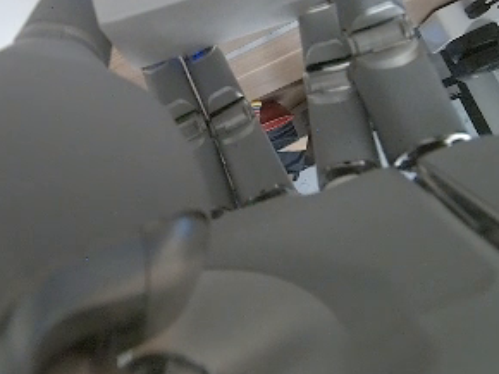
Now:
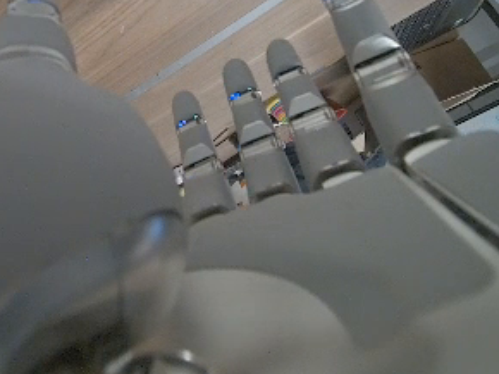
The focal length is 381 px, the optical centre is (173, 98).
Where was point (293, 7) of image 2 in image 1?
[259, 52]
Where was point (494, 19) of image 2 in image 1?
hidden
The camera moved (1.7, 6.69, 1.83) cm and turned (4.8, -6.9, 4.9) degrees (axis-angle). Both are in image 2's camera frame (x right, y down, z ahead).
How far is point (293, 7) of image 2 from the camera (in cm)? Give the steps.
In image 1: (259, 52)
Lens distortion: small, but non-square pixels can throw off triangulation
Estimated depth ≈ 40.1 cm
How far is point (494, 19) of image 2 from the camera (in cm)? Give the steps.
In image 1: hidden, so can't triangulate
Estimated depth ≈ 188.0 cm
